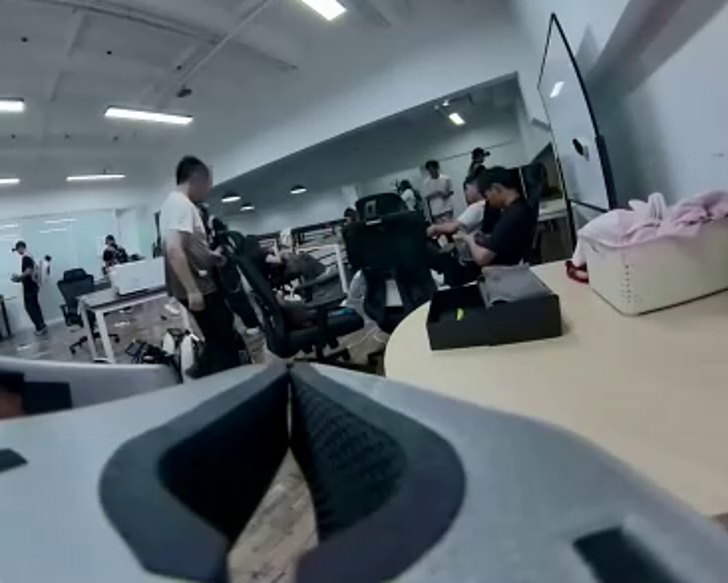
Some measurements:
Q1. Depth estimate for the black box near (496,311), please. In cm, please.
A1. 58.1 cm.

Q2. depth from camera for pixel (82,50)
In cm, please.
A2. 168.8 cm.

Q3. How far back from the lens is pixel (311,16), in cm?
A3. 249.6 cm.

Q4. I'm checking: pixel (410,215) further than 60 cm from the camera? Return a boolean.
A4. True

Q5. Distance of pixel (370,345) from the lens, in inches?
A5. 97.1 in.

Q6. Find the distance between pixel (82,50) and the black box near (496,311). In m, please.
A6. 4.428 m.

